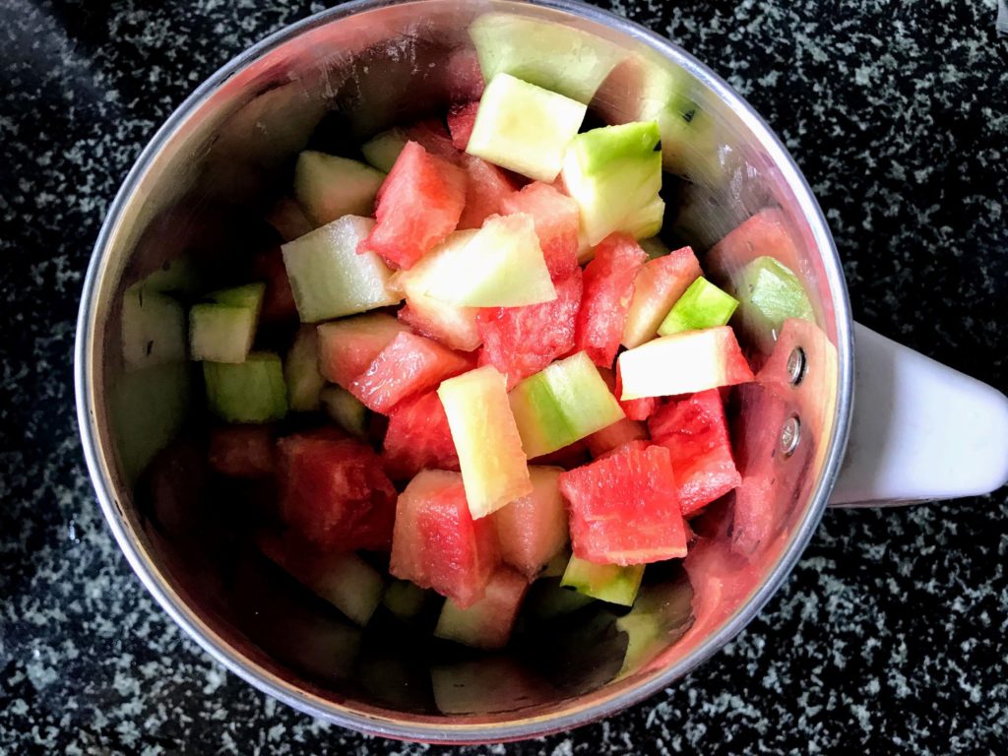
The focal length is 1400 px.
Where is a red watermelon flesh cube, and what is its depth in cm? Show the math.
Location: (443, 539)
Endpoints: (416, 475), (471, 604)
Apparent span = √((471 - 416)² + (604 - 475)²) = 140 px
Real span ≈ 2.6 cm
Depth = focal length × real span / apparent span = 1400 × 2.6 / 140 = 26.0 cm
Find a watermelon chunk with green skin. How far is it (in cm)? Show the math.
Location: (486, 439)
Endpoints: (470, 371), (500, 506)
Apparent span = √((500 - 470)² + (506 - 371)²) = 138 px
Real span ≈ 2.5 cm
Depth = focal length × real span / apparent span = 1400 × 2.5 / 138 = 25.4 cm
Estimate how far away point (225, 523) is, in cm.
26.6
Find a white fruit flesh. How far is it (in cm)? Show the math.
Location: (524, 127)
Endpoints: (475, 114), (573, 138)
Apparent span = √((573 - 475)² + (138 - 114)²) = 101 px
Real span ≈ 1.8 cm
Depth = focal length × real span / apparent span = 1400 × 1.8 / 101 = 25.0 cm
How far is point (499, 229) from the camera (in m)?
0.25
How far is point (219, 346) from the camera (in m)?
0.26
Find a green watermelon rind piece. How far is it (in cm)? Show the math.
Location: (616, 179)
Endpoints: (613, 232), (617, 125)
Apparent span = √((617 - 613)² + (232 - 125)²) = 107 px
Real span ≈ 2.0 cm
Depth = focal length × real span / apparent span = 1400 × 2.0 / 107 = 26.2 cm
